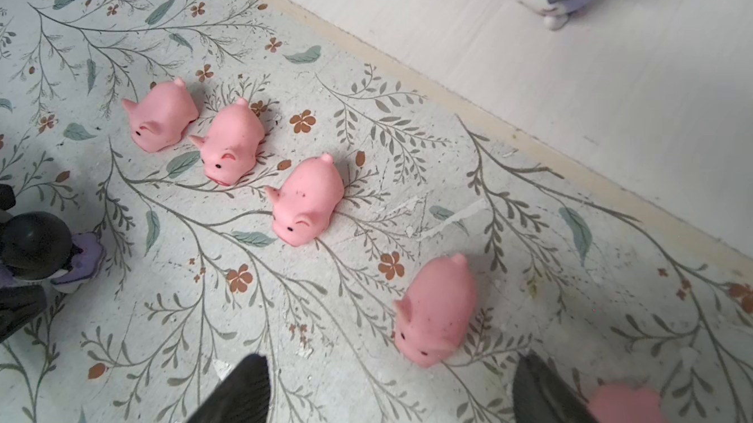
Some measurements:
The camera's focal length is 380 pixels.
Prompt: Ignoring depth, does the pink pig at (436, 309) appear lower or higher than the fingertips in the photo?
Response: In the photo, the pink pig at (436, 309) appears higher than the fingertips.

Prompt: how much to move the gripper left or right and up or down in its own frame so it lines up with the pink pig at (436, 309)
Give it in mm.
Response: Move 21 mm right and 42 mm down.

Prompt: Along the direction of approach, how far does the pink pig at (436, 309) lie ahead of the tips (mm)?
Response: 58 mm from the fingertips.

